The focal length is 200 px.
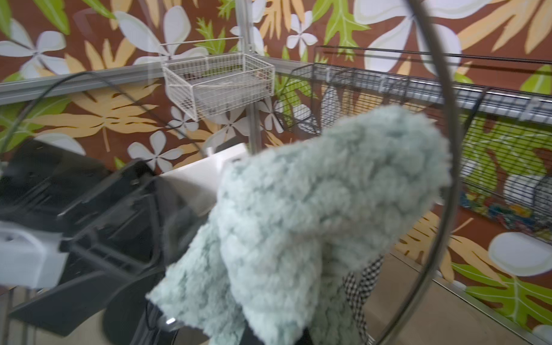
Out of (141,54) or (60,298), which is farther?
(141,54)

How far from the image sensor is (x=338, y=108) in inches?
21.28

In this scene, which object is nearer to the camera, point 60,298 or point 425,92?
point 60,298

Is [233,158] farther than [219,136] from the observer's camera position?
No

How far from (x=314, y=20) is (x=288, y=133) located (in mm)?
316

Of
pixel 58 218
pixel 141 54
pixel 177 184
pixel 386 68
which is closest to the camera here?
pixel 58 218

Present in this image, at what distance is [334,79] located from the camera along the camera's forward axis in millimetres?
486

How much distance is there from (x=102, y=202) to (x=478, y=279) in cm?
69.1

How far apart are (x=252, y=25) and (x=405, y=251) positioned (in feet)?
2.547

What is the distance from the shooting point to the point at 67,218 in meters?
0.136

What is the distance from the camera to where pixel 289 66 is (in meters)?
0.574

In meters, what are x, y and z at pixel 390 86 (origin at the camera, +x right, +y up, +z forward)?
(0.228, 0.160, 0.407)

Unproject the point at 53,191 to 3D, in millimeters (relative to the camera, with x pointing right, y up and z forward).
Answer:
(-194, -15, 174)

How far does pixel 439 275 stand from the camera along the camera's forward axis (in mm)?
520

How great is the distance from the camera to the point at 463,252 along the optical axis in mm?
462

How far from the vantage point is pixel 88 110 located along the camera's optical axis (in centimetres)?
46.5

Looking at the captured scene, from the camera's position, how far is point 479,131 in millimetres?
361

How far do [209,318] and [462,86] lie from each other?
0.458 metres

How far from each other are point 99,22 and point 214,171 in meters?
0.497

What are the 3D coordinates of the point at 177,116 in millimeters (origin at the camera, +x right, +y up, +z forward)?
(-303, 159, 618)

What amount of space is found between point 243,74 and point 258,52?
84 mm

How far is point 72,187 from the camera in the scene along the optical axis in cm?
18.2

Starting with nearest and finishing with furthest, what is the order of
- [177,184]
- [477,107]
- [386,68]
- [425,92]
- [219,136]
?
[177,184] → [477,107] → [425,92] → [386,68] → [219,136]
